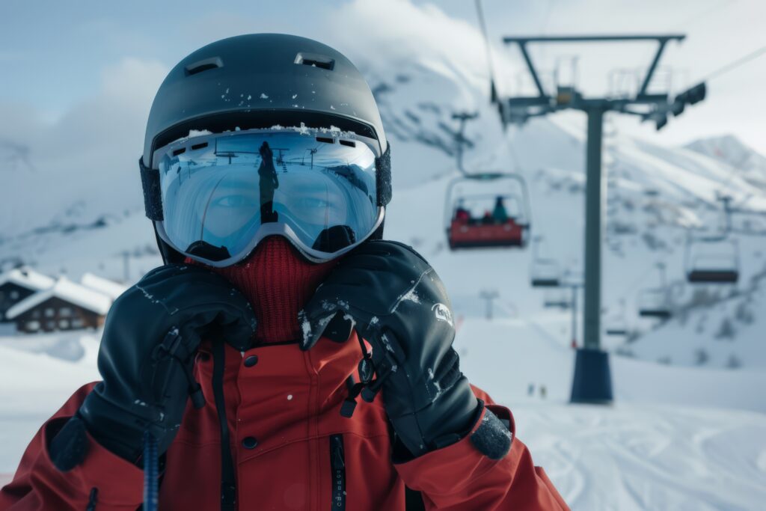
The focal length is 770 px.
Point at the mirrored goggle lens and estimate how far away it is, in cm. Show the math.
Position in the image: (267, 192)
Endpoints: (161, 195), (375, 188)
Size in pixels = √((375 - 161)² + (195 - 188)²) = 214 px
Actual size ≈ 19.2 cm
Distance = focal length × actual size / size in pixels = 770 × 19.2 / 214 = 69.1 cm
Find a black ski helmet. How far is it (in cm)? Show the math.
Position in the image: (260, 100)
Endpoints: (148, 121), (366, 82)
Size in pixels = √((366 - 148)² + (121 - 82)²) = 221 px
Actual size ≈ 21.6 cm
Distance = focal length × actual size / size in pixels = 770 × 21.6 / 221 = 75.3 cm
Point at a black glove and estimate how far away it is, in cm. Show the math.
Position in the image: (399, 342)
Endpoints: (353, 250), (449, 443)
Size in pixels = √((449 - 353)² + (443 - 250)²) = 216 px
Actual size ≈ 17.6 cm
Distance = focal length × actual size / size in pixels = 770 × 17.6 / 216 = 62.7 cm
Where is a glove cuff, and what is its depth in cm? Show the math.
Position in the image: (114, 427)
Endpoints: (84, 402), (141, 452)
Size in pixels = √((141 - 84)² + (452 - 402)²) = 76 px
Actual size ≈ 6.0 cm
Distance = focal length × actual size / size in pixels = 770 × 6.0 / 76 = 60.8 cm
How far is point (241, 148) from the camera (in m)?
0.693
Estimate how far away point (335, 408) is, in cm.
64.7
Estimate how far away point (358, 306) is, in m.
0.616
